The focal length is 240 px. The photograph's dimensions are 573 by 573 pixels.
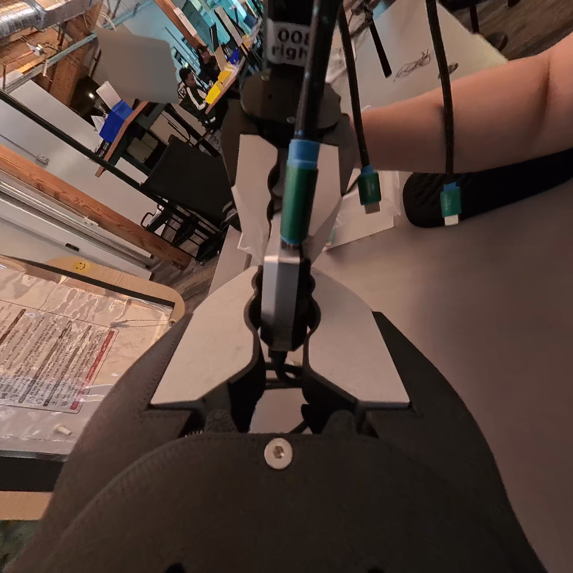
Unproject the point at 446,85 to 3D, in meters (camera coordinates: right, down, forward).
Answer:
(0.156, -0.196, 0.235)

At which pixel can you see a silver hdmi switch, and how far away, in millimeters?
(280, 297), 87 millimeters

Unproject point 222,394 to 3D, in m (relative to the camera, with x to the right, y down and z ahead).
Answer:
(-0.018, 0.030, 0.066)

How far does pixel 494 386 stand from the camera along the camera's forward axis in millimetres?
224

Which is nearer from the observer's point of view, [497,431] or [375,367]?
[375,367]

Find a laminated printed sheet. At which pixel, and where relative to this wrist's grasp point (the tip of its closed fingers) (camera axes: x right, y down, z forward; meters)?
(46, 341), offset (-0.352, 0.089, 0.209)

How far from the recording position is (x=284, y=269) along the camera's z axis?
0.09m

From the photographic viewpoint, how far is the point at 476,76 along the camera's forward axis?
251 mm

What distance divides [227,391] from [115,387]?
0.03 metres

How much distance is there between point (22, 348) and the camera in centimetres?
33.7

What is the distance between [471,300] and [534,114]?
19.4cm

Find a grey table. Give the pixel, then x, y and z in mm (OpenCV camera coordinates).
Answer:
[449,325], at (184, 44, 271)

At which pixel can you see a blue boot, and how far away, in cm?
[304, 153], 7.8 cm

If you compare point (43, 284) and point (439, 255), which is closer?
point (439, 255)

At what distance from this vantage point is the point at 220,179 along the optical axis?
114.6 cm

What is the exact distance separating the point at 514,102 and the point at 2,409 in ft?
2.24

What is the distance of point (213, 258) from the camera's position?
2709 millimetres

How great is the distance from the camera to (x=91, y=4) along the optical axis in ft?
12.03

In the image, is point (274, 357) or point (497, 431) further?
point (497, 431)

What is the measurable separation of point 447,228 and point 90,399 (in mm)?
561

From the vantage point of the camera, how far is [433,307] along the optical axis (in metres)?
0.29
